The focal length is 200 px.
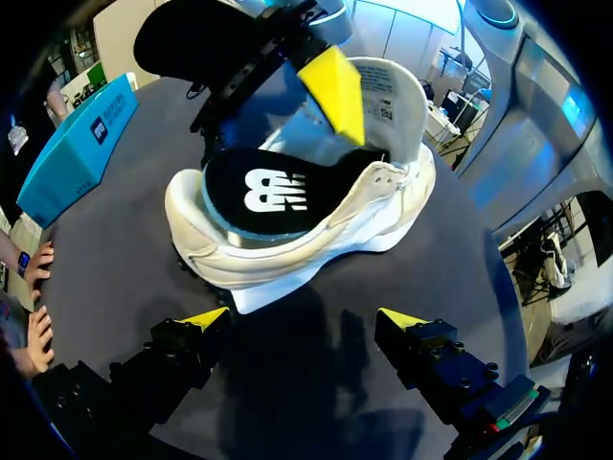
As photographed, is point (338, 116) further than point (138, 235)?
No

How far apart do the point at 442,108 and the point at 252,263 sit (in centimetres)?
263.1

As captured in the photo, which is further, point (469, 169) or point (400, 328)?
point (469, 169)

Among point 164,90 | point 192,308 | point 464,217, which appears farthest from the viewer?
point 164,90

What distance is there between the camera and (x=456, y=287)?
19.2cm

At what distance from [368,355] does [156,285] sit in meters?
0.226

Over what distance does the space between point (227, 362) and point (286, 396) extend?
2.41 inches

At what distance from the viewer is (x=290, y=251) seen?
0.354 feet

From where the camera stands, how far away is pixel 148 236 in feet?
0.636

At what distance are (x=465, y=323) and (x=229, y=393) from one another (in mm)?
268

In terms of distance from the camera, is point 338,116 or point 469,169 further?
point 469,169

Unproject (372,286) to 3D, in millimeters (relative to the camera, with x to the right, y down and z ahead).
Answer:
(67, 51, 189)

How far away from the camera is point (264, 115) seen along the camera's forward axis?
31.0 centimetres

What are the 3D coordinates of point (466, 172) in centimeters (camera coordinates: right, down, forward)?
(55.9, -21.6, 50.9)

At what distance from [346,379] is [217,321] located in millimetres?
133

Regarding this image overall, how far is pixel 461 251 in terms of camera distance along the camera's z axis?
21.4 cm

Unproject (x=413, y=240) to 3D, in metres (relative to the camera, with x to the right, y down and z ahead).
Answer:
(0.128, 0.006, 0.216)

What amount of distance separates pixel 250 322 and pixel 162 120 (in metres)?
0.448

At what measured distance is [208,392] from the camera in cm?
12.9

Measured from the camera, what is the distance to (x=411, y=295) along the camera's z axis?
0.186 meters

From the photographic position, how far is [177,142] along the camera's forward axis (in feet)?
0.893

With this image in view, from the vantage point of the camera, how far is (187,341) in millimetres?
61

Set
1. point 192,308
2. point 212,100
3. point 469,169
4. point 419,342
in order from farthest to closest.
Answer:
point 469,169, point 192,308, point 212,100, point 419,342
